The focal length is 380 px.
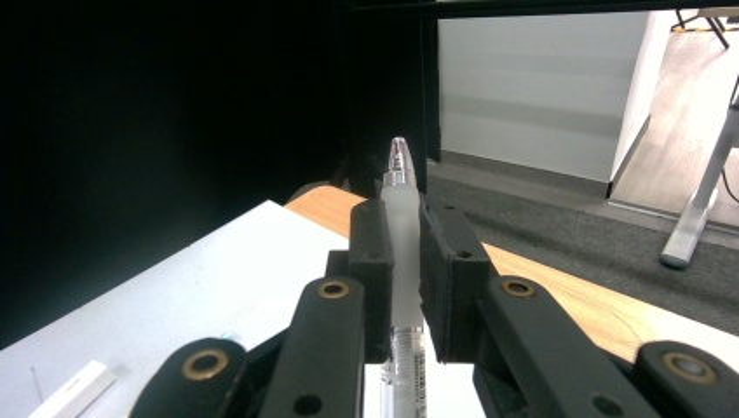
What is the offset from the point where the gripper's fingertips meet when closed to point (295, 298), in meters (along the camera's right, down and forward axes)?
(-0.081, 0.082, 0.258)

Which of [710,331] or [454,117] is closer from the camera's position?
[710,331]

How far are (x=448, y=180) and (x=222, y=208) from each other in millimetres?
1062

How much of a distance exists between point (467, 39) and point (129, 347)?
156.3cm

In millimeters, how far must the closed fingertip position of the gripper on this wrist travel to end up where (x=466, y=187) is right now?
1643

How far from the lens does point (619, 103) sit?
4.310ft

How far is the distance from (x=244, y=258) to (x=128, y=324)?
12.8cm

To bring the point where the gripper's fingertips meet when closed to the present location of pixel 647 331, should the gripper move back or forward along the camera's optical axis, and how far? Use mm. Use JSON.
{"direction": "forward", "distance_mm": 198}

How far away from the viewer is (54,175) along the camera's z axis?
72.2cm

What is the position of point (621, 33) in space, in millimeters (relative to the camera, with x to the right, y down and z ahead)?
(814, -563, 1211)

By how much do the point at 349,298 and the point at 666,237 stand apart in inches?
62.25

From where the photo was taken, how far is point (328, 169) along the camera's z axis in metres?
1.400

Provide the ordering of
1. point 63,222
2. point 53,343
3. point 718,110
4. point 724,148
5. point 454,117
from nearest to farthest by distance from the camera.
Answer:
point 53,343, point 63,222, point 724,148, point 454,117, point 718,110

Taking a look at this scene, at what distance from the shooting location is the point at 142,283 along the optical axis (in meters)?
0.422

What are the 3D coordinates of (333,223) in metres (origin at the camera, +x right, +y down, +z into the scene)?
(-0.046, 0.020, 0.504)

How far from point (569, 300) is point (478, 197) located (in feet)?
4.308

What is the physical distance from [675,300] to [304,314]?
135.7 cm

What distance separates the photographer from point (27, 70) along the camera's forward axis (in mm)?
661

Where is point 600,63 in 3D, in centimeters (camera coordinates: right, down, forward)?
(79.2, -49.6, 128.6)

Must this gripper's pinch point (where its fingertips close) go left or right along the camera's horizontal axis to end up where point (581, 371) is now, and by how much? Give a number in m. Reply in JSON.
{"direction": "right", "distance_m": 0.020}

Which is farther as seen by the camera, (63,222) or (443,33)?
(443,33)

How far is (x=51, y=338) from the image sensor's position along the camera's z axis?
0.368m

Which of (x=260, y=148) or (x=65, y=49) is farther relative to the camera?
(x=260, y=148)

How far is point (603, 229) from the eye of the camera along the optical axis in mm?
1356

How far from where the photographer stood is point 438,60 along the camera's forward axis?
5.323ft

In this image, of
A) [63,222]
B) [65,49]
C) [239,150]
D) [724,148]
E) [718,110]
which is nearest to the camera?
[65,49]

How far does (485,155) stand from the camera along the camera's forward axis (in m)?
1.763
